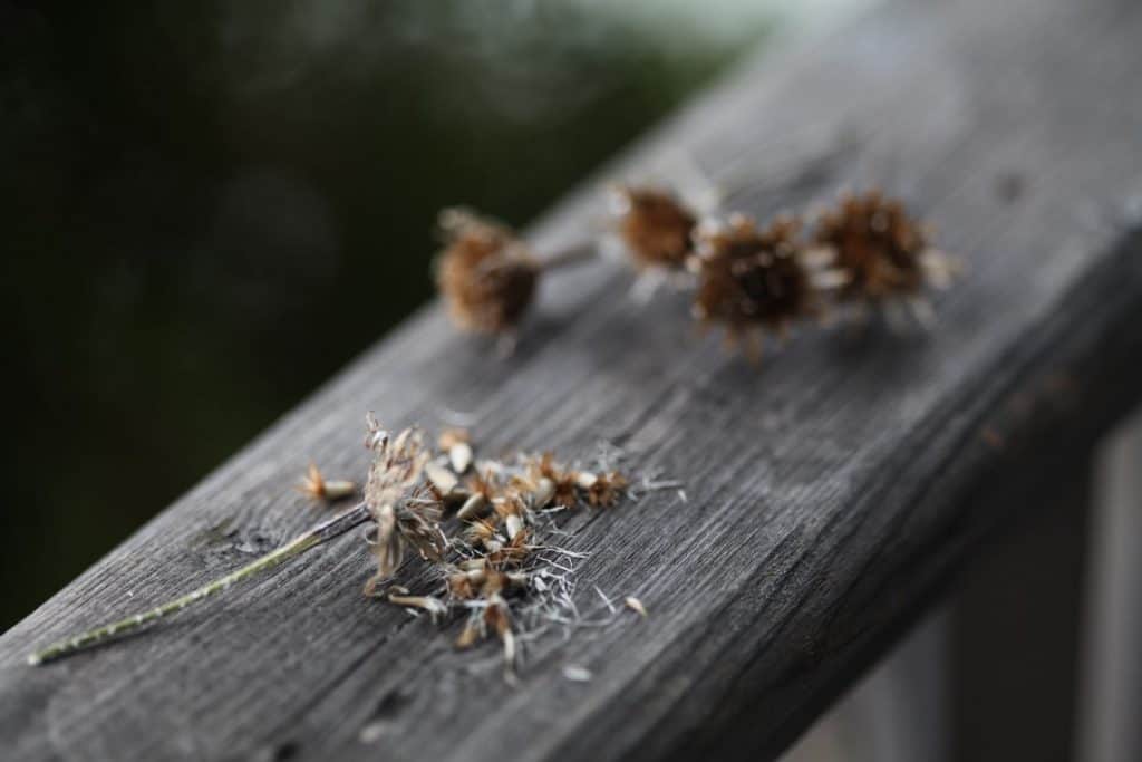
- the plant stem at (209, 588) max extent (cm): 5
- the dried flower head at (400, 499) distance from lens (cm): 24
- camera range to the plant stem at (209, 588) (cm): 24
